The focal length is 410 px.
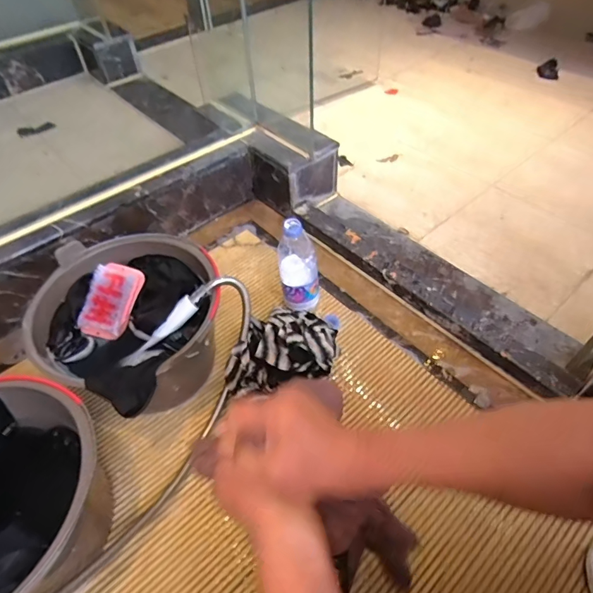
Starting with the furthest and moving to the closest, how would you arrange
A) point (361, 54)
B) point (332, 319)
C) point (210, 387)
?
1. point (361, 54)
2. point (332, 319)
3. point (210, 387)

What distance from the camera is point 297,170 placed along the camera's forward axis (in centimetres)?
86.4

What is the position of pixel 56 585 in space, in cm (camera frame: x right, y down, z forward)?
(-26.9, 32.3, 46.0)

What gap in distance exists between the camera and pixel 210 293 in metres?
0.59

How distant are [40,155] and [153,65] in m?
0.53

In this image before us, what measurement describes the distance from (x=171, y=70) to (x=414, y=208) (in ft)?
3.39

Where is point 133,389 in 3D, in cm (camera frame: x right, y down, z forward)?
(-19.9, 11.4, 50.2)

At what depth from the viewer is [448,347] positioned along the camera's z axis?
0.73m

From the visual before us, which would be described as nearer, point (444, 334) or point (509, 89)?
point (444, 334)

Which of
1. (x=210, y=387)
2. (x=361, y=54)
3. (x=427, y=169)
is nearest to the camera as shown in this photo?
(x=210, y=387)

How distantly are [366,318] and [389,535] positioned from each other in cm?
41.7

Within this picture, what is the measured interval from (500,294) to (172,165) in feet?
2.35

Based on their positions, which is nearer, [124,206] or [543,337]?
[543,337]

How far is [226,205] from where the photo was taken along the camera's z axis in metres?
0.98

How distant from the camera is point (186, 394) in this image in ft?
2.21

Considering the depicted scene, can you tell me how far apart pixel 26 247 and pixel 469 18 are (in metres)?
1.80

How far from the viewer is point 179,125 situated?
4.268ft

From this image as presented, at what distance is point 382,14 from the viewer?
161.9 cm

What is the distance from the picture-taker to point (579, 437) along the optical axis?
277 mm

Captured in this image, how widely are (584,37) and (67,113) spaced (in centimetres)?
186.3

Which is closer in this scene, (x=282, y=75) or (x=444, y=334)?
(x=444, y=334)

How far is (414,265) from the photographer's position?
0.86 meters

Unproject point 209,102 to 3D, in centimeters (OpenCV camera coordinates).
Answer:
(-22.4, -49.9, 105.8)
